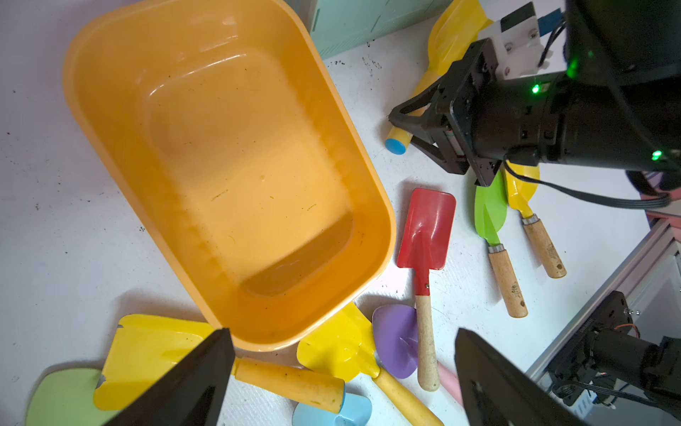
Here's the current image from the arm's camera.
**Question:** Which side edge, left or right, would the orange storage box near (x=209, y=111) leave the frame through if it took the longest horizontal path out?
A) left
B) right
**Answer:** B) right

**Question:** Would the NumPy slice img[:, :img.shape[1] // 2] include the part of the orange storage box near (x=209, y=111)?
A) yes
B) no
**Answer:** A) yes

